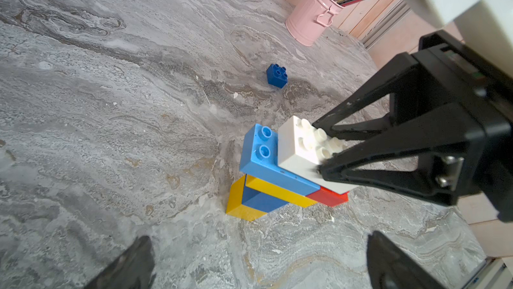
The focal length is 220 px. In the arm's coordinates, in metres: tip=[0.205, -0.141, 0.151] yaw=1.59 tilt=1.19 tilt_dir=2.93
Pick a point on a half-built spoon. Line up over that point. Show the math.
Half-built spoon: at (275, 179)
Where the gripper would land: (181, 270)
Gap right in the image: about 0.029 m
Gap up in the image: about 0.043 m
Image right, in the arm's axes = (cos(yaw), sin(yaw)) = (cos(1.59), sin(1.59)) = (-0.019, 1.000)
Image up, in the arm's axes = (-sin(yaw), cos(yaw)) = (-1.000, -0.019)
Move = gap right * image right + gap up * image up = 0.029 * (-0.019, 1.000) + 0.043 * (-1.000, -0.019) = (-0.044, 0.028) m
Goal = tip + move = (0.205, -0.141) + (-0.044, 0.028) = (0.161, -0.113) m
Distance to move = sqrt((-0.044)^2 + 0.028^2) = 0.052 m
Lined up before the move (within 0.02 m)? 0.052 >= 0.02, so no
